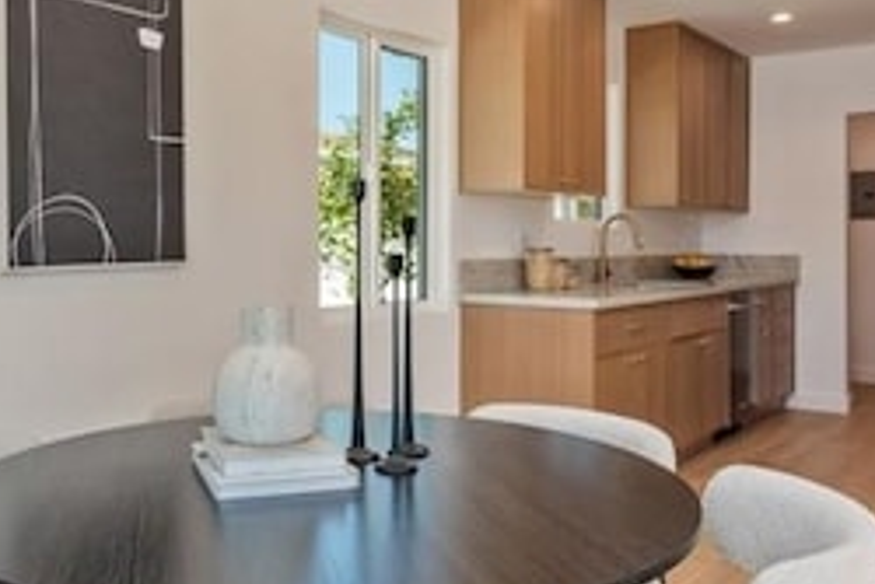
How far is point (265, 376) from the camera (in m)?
1.571
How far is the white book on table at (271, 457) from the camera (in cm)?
148.6
